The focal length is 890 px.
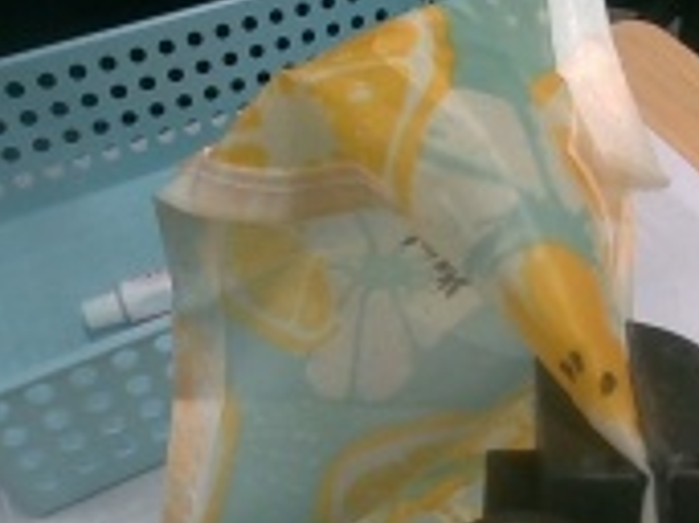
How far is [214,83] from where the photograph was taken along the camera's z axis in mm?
511

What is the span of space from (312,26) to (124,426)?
255 millimetres

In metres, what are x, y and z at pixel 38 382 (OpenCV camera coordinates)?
(-0.102, 0.042, 0.324)

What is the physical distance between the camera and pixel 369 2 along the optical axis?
51.6 cm

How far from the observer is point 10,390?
0.32 metres

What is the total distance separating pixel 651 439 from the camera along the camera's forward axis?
0.260ft

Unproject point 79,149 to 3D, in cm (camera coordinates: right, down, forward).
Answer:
(-13.4, -5.6, 50.3)

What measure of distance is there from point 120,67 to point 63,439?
0.699ft

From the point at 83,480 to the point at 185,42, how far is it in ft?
0.77

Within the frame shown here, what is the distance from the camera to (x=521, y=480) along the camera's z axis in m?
0.09

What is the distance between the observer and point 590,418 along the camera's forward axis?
0.273 feet

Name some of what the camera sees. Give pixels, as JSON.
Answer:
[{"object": "fabric", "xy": [365, 247]}]

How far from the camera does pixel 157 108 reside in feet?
1.67

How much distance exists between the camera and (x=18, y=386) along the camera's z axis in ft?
1.05
